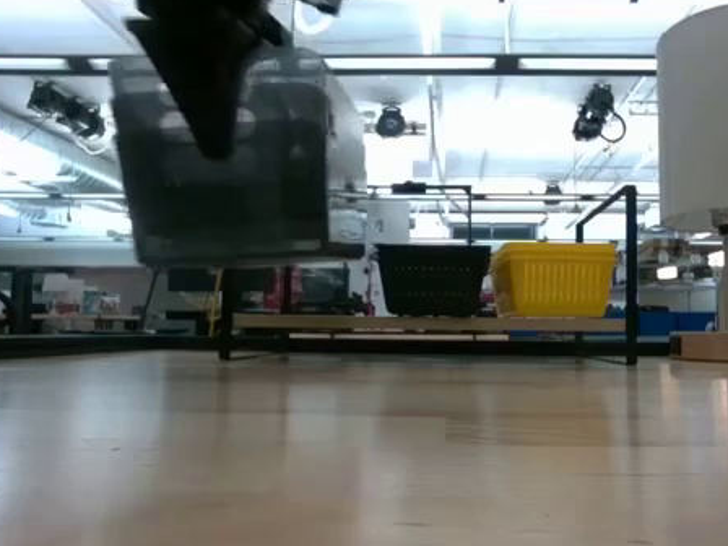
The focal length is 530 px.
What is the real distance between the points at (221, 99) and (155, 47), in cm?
4.1
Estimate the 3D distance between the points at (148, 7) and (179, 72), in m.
0.04
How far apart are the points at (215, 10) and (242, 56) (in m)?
0.04
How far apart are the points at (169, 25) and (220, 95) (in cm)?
4.2
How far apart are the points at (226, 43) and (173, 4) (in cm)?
3.0
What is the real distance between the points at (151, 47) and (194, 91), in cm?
2.9
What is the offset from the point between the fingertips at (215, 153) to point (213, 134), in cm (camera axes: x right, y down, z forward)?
0.3, -0.9, -1.0
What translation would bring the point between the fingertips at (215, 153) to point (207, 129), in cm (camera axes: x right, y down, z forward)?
0.0, -1.2, -1.1
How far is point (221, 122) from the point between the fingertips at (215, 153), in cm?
2.0
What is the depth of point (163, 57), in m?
0.29
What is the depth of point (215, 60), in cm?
29.2
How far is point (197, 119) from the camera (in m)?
0.31
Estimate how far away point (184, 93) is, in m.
0.30
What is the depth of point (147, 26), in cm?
27.8
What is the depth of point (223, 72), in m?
0.30
